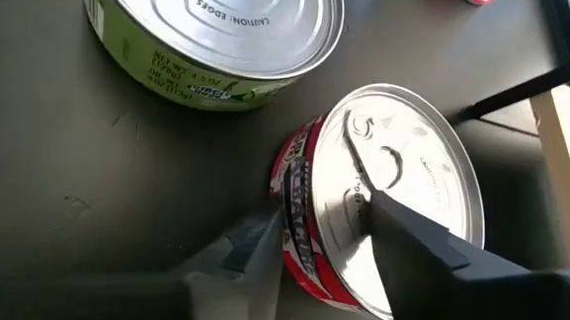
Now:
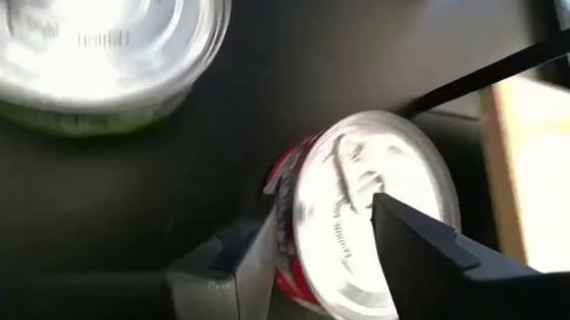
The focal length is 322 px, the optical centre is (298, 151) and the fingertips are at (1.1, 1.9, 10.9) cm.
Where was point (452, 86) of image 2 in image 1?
[501, 96]
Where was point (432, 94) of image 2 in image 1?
[481, 103]
